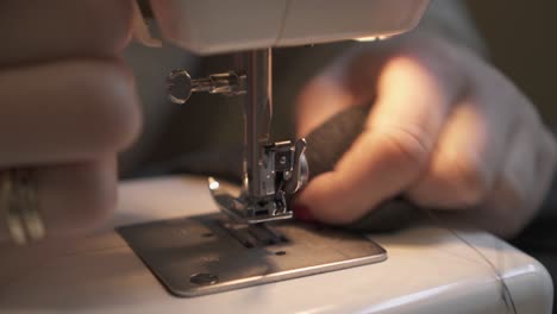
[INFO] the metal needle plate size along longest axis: 7.4 cm
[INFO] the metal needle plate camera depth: 34.1 cm
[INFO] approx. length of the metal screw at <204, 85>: 2.2 cm
